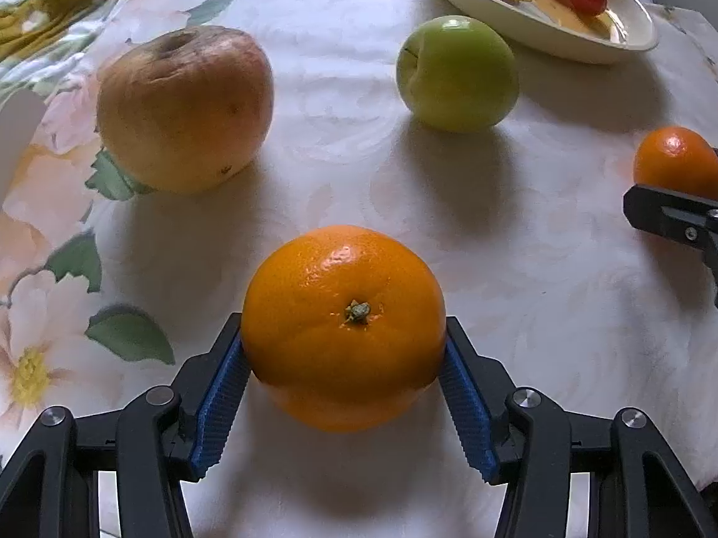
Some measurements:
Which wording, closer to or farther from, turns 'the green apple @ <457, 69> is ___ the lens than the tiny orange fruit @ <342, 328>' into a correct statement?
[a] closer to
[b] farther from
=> b
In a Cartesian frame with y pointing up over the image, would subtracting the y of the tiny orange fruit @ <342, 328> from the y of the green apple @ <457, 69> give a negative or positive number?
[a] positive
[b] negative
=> a
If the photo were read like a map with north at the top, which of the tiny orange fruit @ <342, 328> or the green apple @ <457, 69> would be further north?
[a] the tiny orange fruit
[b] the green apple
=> b
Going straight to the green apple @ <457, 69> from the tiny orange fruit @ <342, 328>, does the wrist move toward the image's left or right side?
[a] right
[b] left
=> a
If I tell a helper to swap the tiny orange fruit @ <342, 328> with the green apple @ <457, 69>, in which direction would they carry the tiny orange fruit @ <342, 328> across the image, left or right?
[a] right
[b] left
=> a
